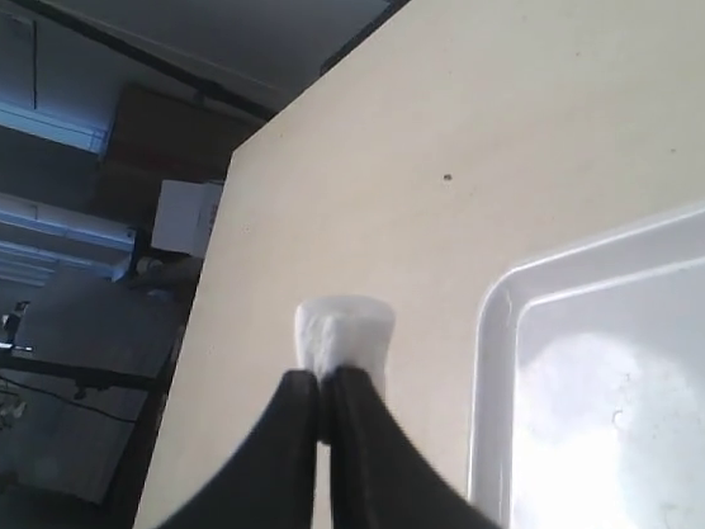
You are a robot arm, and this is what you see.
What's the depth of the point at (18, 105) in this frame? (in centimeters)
236.3 cm
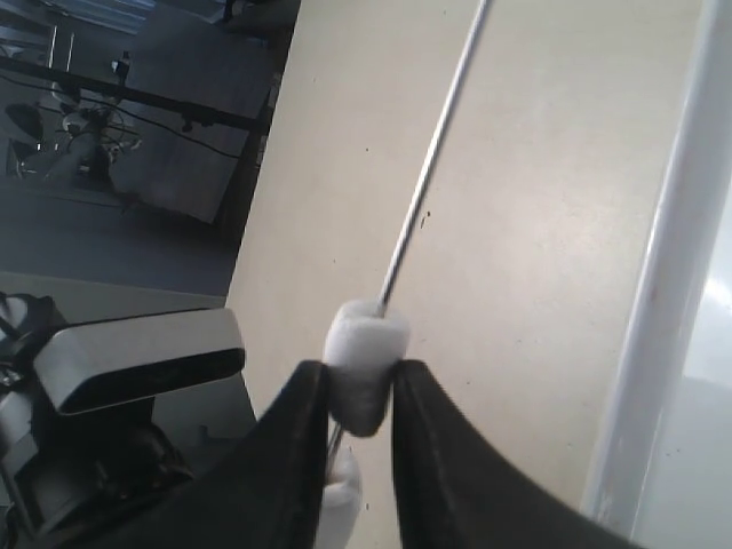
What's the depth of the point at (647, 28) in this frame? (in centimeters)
23.9 cm
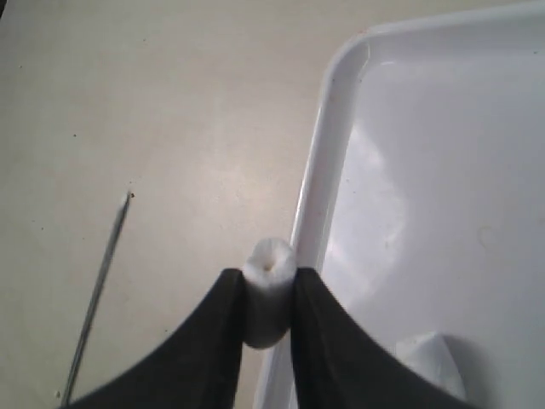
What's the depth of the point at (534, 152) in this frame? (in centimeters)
17.8 cm
